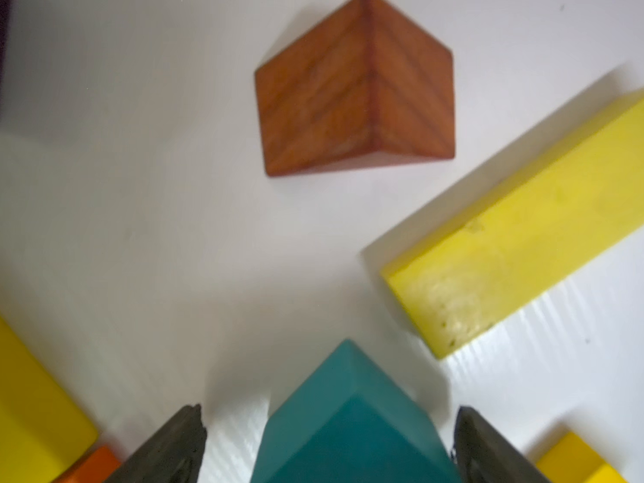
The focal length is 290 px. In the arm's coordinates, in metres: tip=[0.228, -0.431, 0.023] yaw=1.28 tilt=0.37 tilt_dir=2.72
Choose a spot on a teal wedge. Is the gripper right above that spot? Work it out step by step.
Teal wedge: at (353, 443)
Spot straight below the gripper: (328, 421)
Offset right in the image ~ 0.005 m
Offset up in the image ~ 0.010 m (measured in the arm's xy plane; from this camera angle, the point appears below the landing spot)
Image right, in the arm's axes = (cos(yaw), sin(yaw)) = (cos(1.28), sin(1.28)) = (0.287, 0.958)
Image up, in the arm's axes = (-sin(yaw), cos(yaw)) = (-0.958, 0.287)
Move = offset right * image right + offset up * image up = 0.005 * (0.287, 0.958) + 0.010 * (-0.958, 0.287) = (-0.008, 0.008) m
New position = tip + move = (0.228, -0.431) + (-0.008, 0.008) = (0.220, -0.423) m
Length of the move = sqrt((-0.008)**2 + 0.008**2) = 0.011 m
Lined up (within 0.02 m)? 0.011 < 0.02, so yes
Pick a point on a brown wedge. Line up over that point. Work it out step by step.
Brown wedge: at (353, 89)
Spot straight below the gripper: (328, 421)
Offset right in the image ~ 0.006 m
Offset up in the image ~ 0.089 m
Image right, in the arm's axes = (cos(yaw), sin(yaw)) = (cos(1.28), sin(1.28)) = (0.287, 0.958)
Image up, in the arm's axes = (-sin(yaw), cos(yaw)) = (-0.958, 0.287)
Move = offset right * image right + offset up * image up = 0.006 * (0.287, 0.958) + 0.089 * (-0.958, 0.287) = (-0.084, 0.031) m
New position = tip + move = (0.228, -0.431) + (-0.084, 0.031) = (0.144, -0.400) m
Length of the move = sqrt((-0.084)**2 + 0.031**2) = 0.090 m
Already lined up (within 0.02 m)? 0.090 >= 0.02, so no
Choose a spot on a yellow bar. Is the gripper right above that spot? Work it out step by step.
Yellow bar: at (552, 214)
Spot straight below the gripper: (328, 421)
Offset right in the image ~ 0.060 m
Offset up in the image ~ 0.063 m
Image right, in the arm's axes = (cos(yaw), sin(yaw)) = (cos(1.28), sin(1.28)) = (0.287, 0.958)
Image up, in the arm's axes = (-sin(yaw), cos(yaw)) = (-0.958, 0.287)
Move = offset right * image right + offset up * image up = 0.060 * (0.287, 0.958) + 0.063 * (-0.958, 0.287) = (-0.043, 0.076) m
New position = tip + move = (0.228, -0.431) + (-0.043, 0.076) = (0.185, -0.355) m
Length of the move = sqrt((-0.043)**2 + 0.076**2) = 0.087 m
Lined up (within 0.02 m)? 0.087 >= 0.02, so no
